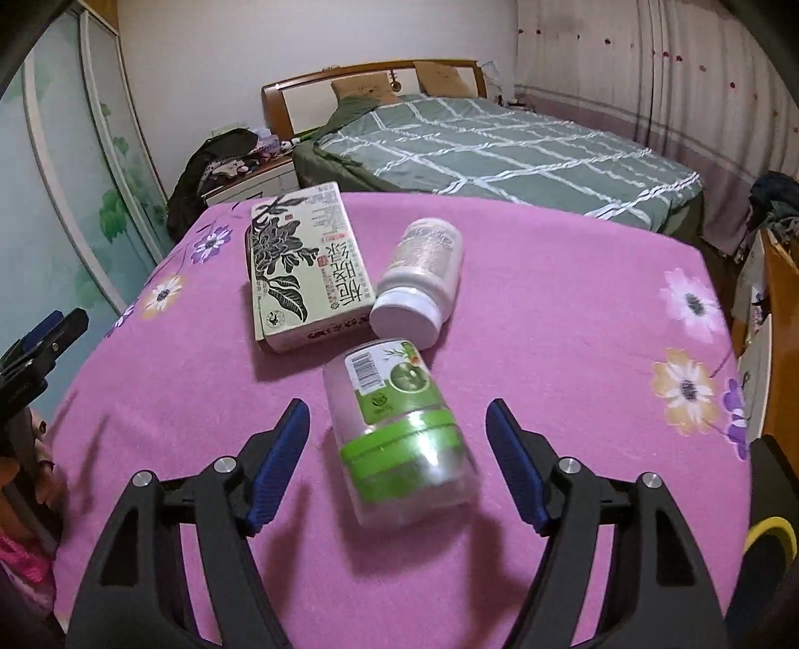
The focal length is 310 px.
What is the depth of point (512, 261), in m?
0.220
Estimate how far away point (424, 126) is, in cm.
148.1
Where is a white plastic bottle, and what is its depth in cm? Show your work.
Pixel: (417, 289)
Endpoints: (385, 271), (456, 292)
Size in the image = √((456 − 385)² + (292 − 271)²) = 74 px
Real size ≈ 4.3 cm
Distance = focal length × real size ÷ size in the image = 310 × 4.3 ÷ 74 = 18.0 cm
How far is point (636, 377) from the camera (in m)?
0.144
